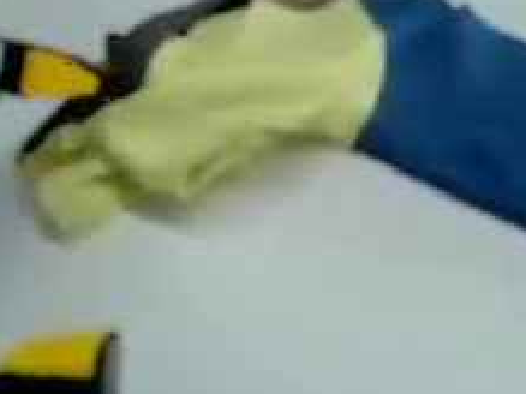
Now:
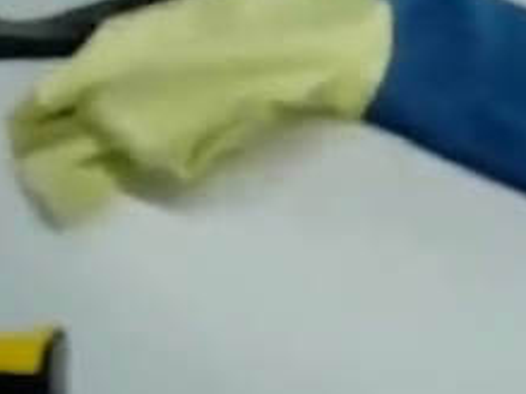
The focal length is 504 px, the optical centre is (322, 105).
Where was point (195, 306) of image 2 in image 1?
[190, 319]
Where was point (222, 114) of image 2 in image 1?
[221, 139]
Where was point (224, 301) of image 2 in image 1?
[217, 315]
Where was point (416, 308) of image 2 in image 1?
[395, 326]
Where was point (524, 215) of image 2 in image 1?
[503, 239]
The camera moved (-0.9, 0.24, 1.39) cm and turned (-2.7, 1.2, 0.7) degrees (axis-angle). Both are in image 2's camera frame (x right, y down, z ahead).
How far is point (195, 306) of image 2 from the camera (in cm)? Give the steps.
In image 1: (190, 319)
Lens distortion: too large to triangulate
Depth by eye ≈ 19.7 cm
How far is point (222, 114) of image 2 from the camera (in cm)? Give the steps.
In image 1: (221, 139)
Lens distortion: small
With the camera's turn undone = (221, 139) rotated by (2.7, -1.2, -0.7) degrees = (210, 117)
Parallax in x = 210 - 222 = -12 px
Pixels from centre = 210 - 322 = -112 px
Depth = (focal length · move right - pixels from centre · move ahead) / parallax = (504 · (-0.9) - (-112) · 1.39) / (-12) = (-453.6 - (-155.68)) / (-12) = -297.92 / (-12) = 24.8 cm
